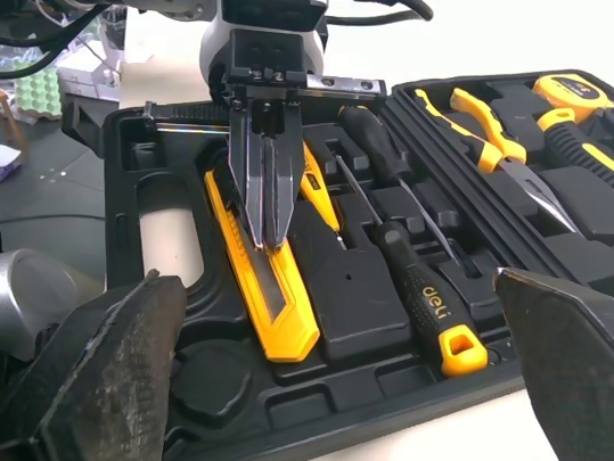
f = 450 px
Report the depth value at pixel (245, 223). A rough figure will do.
200 millimetres
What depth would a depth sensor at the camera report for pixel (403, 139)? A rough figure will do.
283 millimetres
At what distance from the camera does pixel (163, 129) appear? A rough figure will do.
237 millimetres
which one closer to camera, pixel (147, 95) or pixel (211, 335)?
pixel (211, 335)
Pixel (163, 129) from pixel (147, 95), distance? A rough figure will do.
121 millimetres
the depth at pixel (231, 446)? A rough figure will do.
142 millimetres
